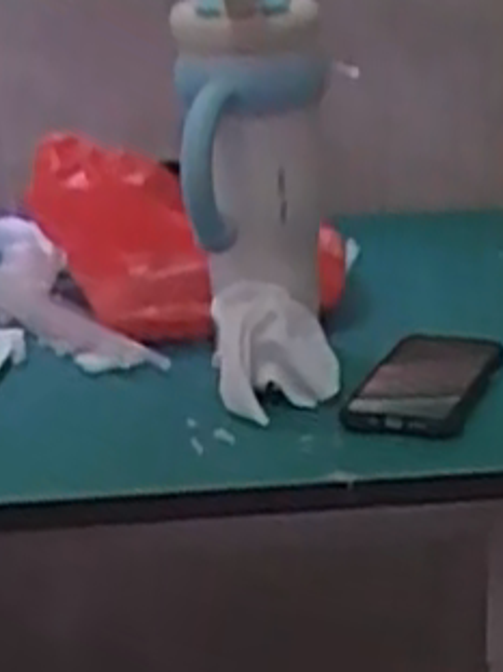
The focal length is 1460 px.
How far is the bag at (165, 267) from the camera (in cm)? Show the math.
Opposite edges: (27, 187), (339, 302)
Actual span: about 25.5 cm
Apparent span = sqrt((339 - 27)^2 + (302 - 187)^2) = 333 px
Depth = focal length * actual span / apparent span = 1460 * 25.5 / 333 = 111.8 cm
